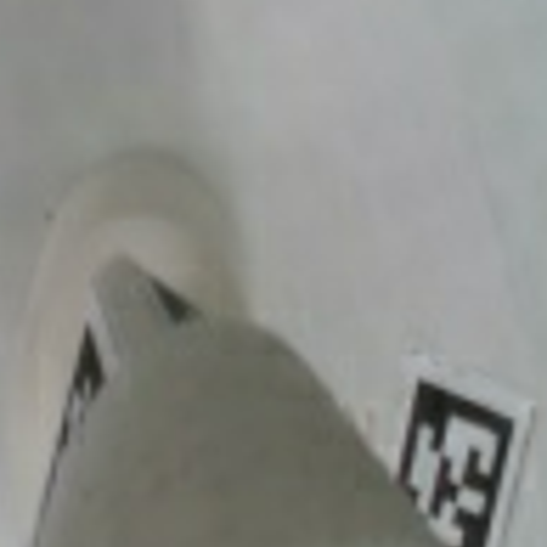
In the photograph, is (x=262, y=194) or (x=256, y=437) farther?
(x=262, y=194)

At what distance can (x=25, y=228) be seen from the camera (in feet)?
0.522

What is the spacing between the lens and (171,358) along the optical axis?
3.83 inches

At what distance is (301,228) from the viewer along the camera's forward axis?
0.543 ft

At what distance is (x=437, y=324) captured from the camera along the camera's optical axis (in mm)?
172

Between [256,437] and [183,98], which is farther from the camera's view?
[183,98]

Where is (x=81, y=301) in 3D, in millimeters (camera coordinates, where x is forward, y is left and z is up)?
(153, 33, -3)

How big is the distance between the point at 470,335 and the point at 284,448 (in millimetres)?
100

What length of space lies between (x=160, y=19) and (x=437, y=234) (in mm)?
55

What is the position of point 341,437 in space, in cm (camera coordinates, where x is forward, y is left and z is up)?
(8.6, -0.7, -0.9)

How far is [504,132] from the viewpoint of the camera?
16.8 centimetres

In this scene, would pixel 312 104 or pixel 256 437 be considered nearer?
pixel 256 437

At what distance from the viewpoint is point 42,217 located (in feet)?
0.523

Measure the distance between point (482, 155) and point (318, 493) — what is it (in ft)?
0.336

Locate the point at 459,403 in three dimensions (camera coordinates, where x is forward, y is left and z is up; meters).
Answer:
(0.175, -0.036, -0.014)

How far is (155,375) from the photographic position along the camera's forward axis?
0.096 metres

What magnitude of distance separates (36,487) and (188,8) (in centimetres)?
5.9

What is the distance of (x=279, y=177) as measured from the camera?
164 mm

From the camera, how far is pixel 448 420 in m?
0.175

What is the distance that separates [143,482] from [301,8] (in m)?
0.087
